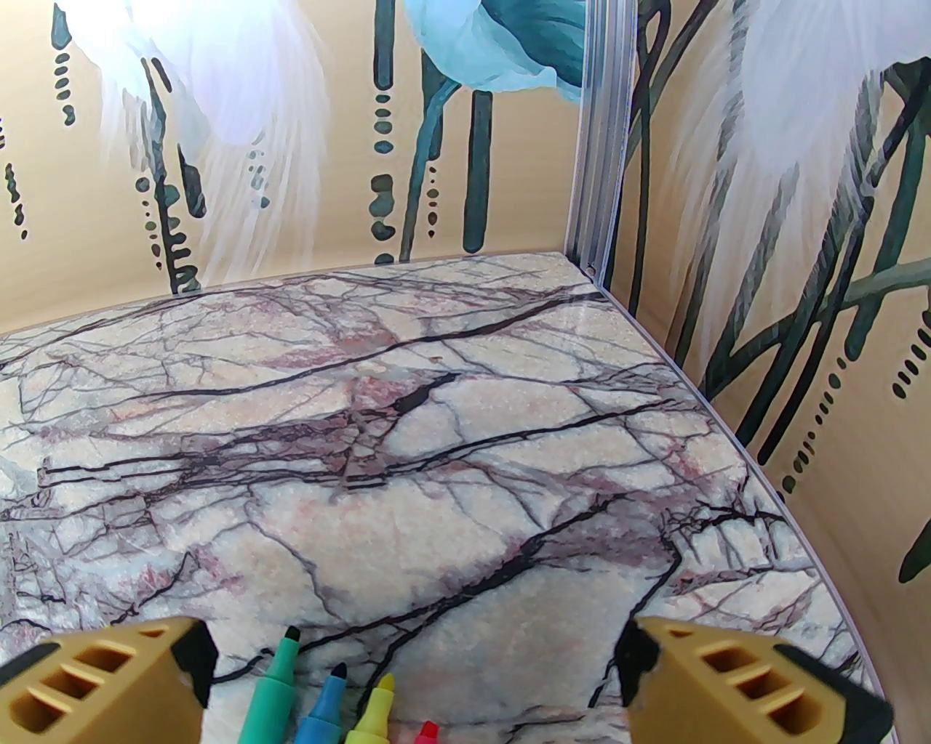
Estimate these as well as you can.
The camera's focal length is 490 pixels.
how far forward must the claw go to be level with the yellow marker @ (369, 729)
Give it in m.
roughly 0.005 m
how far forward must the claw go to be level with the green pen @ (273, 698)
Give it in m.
roughly 0.013 m
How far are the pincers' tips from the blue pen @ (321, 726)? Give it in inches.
roughly 3.5 in
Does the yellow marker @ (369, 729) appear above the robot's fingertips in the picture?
no
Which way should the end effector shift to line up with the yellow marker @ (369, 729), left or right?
left
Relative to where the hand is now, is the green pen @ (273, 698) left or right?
left
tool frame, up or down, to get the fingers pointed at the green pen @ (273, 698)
down
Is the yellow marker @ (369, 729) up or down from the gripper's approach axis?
down
